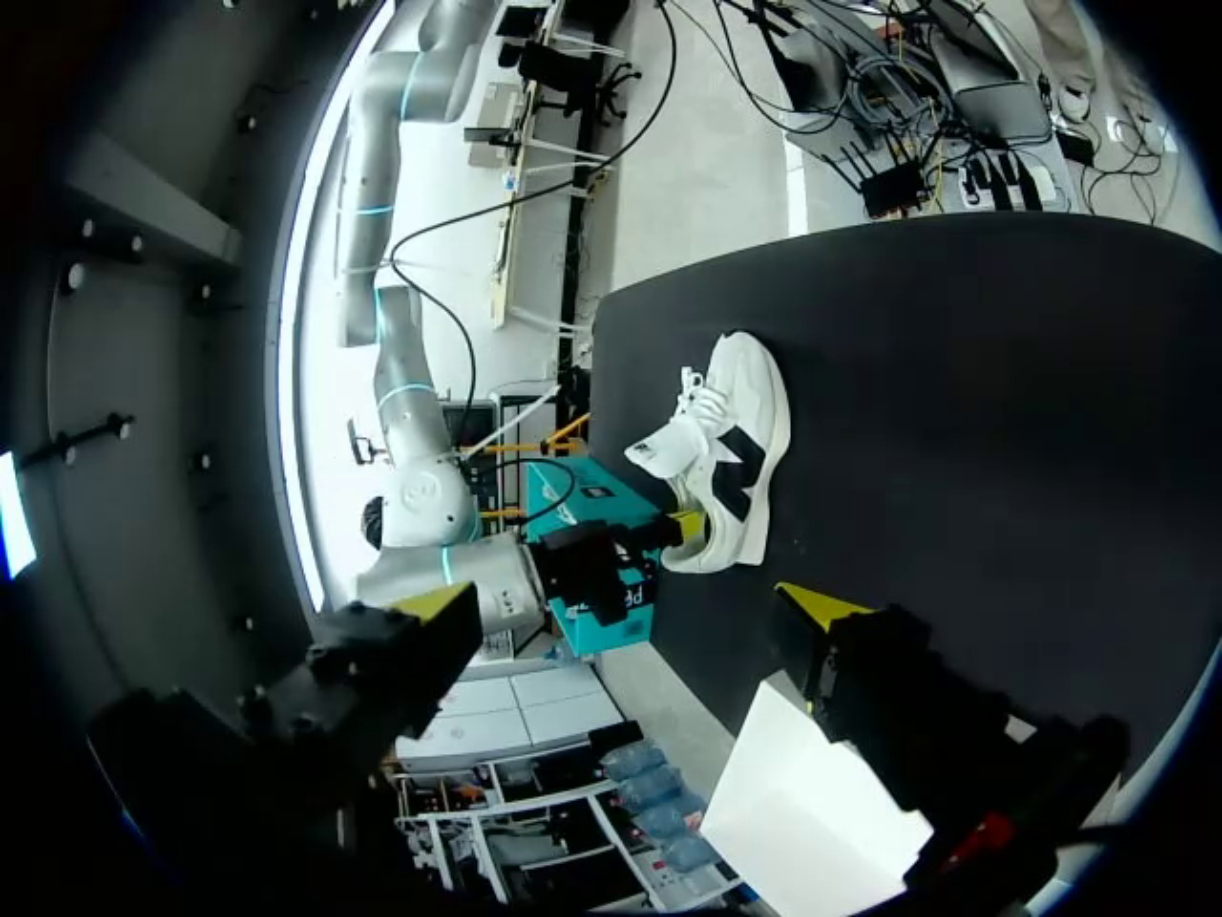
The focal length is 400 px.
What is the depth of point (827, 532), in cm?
37.9
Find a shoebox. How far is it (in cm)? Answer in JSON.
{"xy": [600, 497], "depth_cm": 74.2}
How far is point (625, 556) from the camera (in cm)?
39.0
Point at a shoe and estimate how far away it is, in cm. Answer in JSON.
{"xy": [718, 449], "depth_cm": 43.0}
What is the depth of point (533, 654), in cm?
330.5
